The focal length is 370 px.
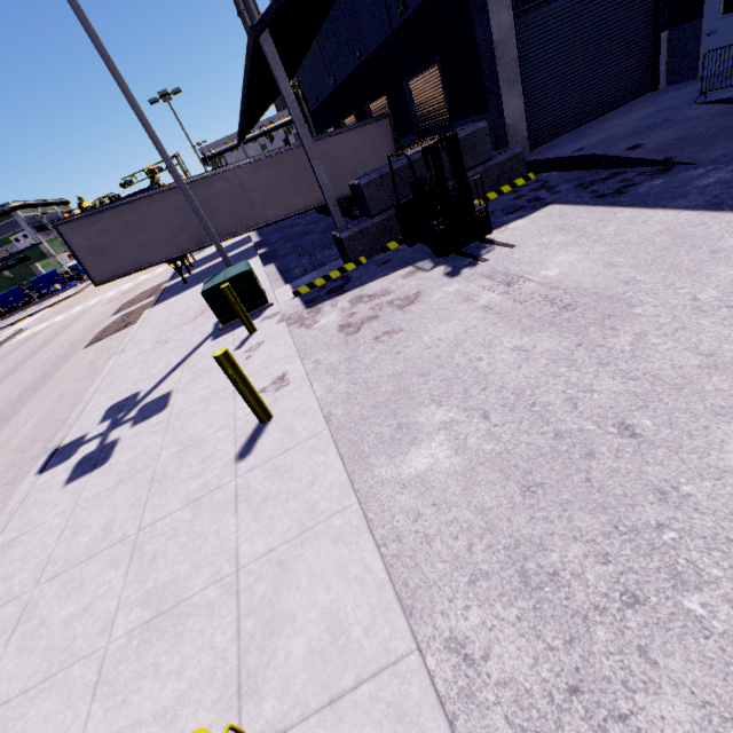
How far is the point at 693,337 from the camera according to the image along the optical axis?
12.3 ft

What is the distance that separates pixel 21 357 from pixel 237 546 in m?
23.9

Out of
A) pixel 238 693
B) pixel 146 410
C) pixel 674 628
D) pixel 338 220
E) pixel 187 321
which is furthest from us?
pixel 187 321

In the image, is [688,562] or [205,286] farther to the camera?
[205,286]

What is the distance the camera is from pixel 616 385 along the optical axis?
3.62 m

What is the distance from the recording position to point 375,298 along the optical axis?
7.73 m

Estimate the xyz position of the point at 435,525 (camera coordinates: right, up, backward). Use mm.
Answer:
(594, -1360, -3143)

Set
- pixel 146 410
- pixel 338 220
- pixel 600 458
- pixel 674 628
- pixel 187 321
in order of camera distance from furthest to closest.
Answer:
pixel 187 321 > pixel 338 220 > pixel 146 410 > pixel 600 458 > pixel 674 628

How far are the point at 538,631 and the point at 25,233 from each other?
91765mm

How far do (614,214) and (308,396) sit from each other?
6.42 metres

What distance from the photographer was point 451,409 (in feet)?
13.8

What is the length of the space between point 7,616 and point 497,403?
579cm

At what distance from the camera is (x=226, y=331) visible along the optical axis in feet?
30.2

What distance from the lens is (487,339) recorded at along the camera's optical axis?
16.6 feet

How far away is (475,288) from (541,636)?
17.0 ft

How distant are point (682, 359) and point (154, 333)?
1297 centimetres

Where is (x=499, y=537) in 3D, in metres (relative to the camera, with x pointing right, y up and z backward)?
(1.04, -1.34, -2.86)

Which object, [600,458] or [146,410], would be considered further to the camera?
[146,410]

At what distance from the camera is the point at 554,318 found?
4.86 metres

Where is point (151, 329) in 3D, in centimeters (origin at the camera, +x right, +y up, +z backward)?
(-732, 127, -1249)

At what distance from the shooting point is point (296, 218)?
28.2 metres

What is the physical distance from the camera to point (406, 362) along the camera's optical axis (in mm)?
5336

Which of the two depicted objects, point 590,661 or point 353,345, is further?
point 353,345
